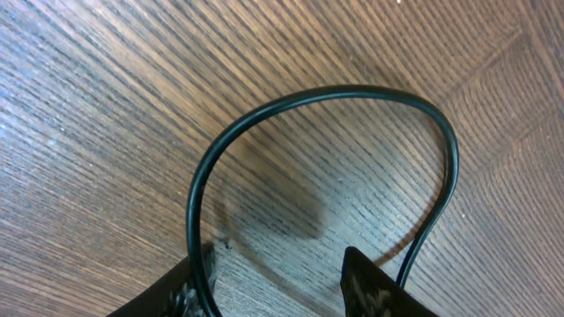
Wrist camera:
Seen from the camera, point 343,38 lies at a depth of eight centimetres.
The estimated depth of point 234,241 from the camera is ten centimetres.
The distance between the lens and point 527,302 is fifteen centimetres.
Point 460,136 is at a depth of eleven centimetres.
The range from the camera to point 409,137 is ten centimetres.
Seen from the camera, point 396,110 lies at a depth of ten centimetres.
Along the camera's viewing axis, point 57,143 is eight centimetres out.
